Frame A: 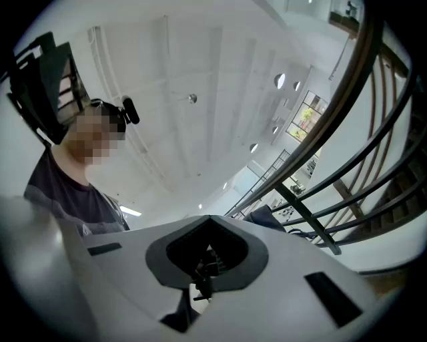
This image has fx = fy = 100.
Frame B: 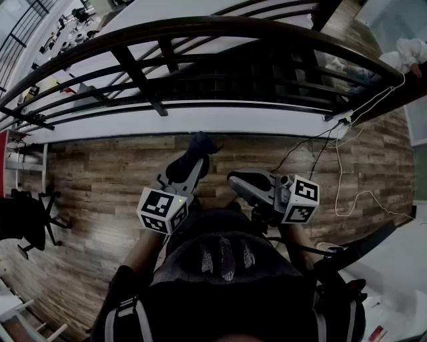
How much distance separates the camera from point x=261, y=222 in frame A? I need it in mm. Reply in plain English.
The estimated depth of point x=261, y=222 in frame A from the camera is 138 mm.
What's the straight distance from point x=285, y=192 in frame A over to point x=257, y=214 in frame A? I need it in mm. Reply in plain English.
distance from point x=285, y=192 in frame A to point x=257, y=214 in frame A is roughly 615 mm
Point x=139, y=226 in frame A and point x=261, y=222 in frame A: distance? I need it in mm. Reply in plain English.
Point x=261, y=222 in frame A lies at a distance from point x=139, y=226 in frame A of about 7299 mm.
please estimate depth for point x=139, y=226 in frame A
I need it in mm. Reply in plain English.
Point x=139, y=226 in frame A sits 4782 mm from the camera.
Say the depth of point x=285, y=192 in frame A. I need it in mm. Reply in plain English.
From where the picture was taken, point x=285, y=192 in frame A is about 598 mm away.
